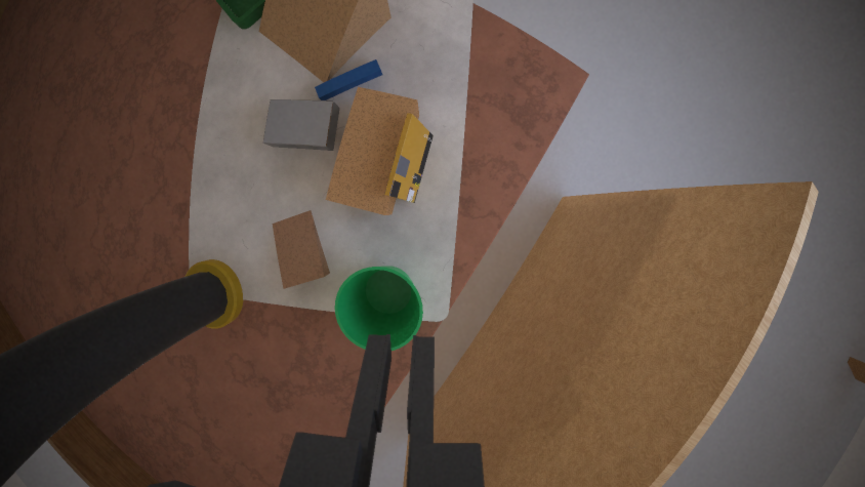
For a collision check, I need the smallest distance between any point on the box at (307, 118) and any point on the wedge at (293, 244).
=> 0.07 metres
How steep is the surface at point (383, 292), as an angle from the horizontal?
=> 0°
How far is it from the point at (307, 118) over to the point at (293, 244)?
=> 0.15 metres
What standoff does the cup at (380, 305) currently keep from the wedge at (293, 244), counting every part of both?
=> 0.04 metres
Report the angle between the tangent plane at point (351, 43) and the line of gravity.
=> 0°
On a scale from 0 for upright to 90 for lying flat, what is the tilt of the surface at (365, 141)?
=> 90°
